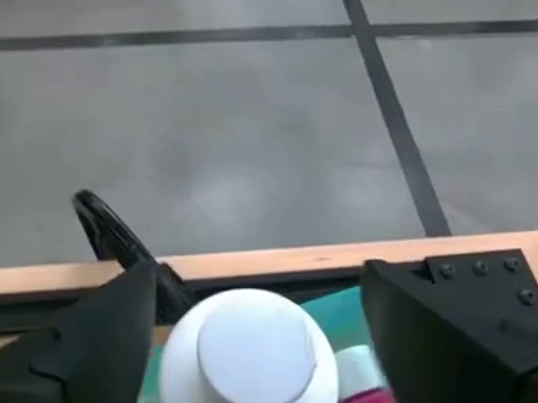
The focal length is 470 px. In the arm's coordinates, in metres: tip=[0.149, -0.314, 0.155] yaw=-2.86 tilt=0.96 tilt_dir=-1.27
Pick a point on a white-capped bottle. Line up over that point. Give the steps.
White-capped bottle: at (250, 357)
Spot straight below the gripper: (267, 285)
Error right in the picture: about -0.005 m
Error up in the picture: about -0.017 m
Picture right, in the arm's axes = (cos(yaw), sin(yaw)) = (cos(-2.86), sin(-2.86)) = (-0.961, -0.278)
Picture up, in the arm's axes = (-sin(yaw), cos(yaw)) = (0.278, -0.961)
Move = error right * picture right + error up * picture up = -0.005 * (-0.961, -0.278) + (-0.017) * (0.278, -0.961) = (0.000, 0.018) m
New position = tip + move = (0.149, -0.314) + (0.000, 0.018) = (0.149, -0.296) m
Distance to move = sqrt(0.000^2 + 0.018^2) = 0.018 m
Already lined up (within 0.02 m)? 0.018 < 0.02, so yes
